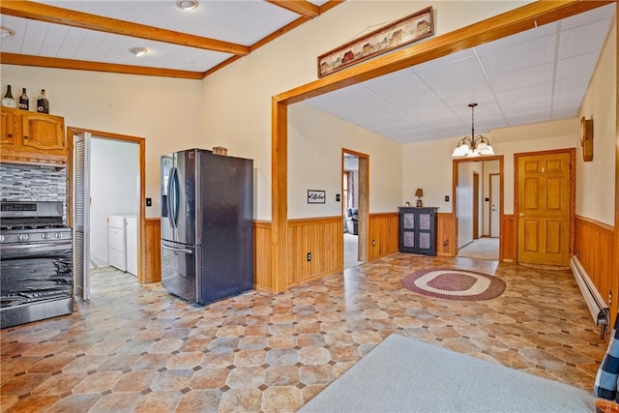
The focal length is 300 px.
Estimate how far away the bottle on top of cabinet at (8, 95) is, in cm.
317.0
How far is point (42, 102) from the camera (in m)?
3.381
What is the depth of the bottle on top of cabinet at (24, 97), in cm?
327.9
